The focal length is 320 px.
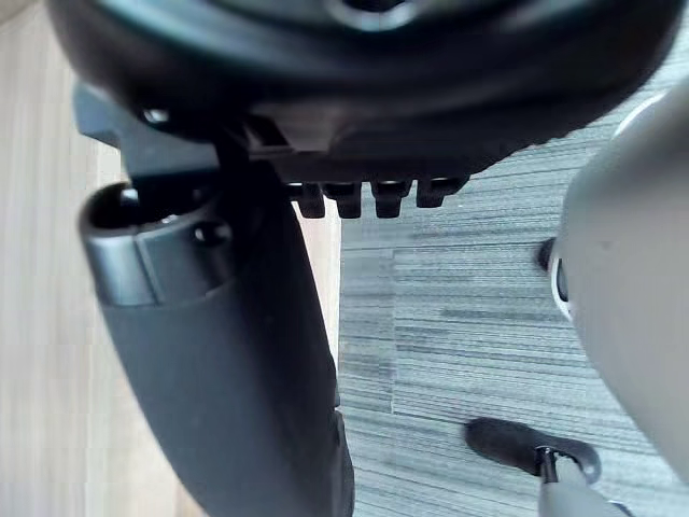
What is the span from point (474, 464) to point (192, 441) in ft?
2.07

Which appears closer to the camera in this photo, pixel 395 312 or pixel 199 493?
pixel 199 493

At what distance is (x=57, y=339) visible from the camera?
0.26 metres

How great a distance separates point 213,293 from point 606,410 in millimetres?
641

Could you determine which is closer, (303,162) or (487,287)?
(303,162)

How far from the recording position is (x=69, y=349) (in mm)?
248

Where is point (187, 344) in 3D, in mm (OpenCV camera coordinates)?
(-26, 13, 52)

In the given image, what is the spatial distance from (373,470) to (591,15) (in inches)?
28.50

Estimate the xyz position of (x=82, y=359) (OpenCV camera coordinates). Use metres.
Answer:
(-0.203, 0.071, 0.242)

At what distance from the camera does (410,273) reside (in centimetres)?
61.7

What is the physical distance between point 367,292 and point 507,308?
25.3cm

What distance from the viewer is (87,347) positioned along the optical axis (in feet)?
0.79

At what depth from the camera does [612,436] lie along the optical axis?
1.588ft

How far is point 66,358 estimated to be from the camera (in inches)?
9.83

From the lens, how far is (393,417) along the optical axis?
0.61m

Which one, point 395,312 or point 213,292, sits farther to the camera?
point 395,312

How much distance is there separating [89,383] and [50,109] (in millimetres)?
239

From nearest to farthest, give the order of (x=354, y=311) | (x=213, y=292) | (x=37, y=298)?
(x=213, y=292)
(x=37, y=298)
(x=354, y=311)

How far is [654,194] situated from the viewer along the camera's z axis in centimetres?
15.1

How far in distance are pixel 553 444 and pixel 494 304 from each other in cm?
23.2

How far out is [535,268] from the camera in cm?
53.8

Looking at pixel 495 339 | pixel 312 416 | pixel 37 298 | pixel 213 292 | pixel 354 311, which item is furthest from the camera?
pixel 354 311

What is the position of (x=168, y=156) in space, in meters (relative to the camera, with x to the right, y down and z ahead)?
(-0.027, -0.016, 0.048)
